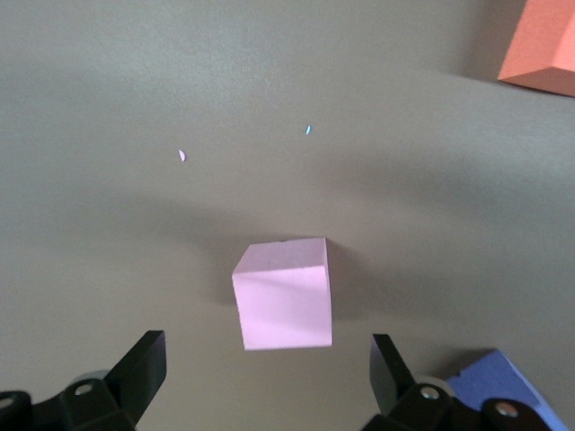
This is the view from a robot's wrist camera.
**If the hand keeps moving straight where it points, how far until the fingertips are level with the purple-blue block seen at x=491, y=377? Report lengths in millimetres.**
Approximately 111 mm.

**What distance is the pink block seen at x=280, y=278 from the robot's fingertips? Report lengths in millimetres.**
Approximately 70 mm.

**Relative to the gripper, how far over to the left or right is the purple-blue block seen at x=491, y=377? Report lengths in millimetres.**
175 mm right or so.

**Up or down, in the image from the gripper's camera, to point the fingers at the purple-blue block seen at x=491, y=377?**
Looks like down.

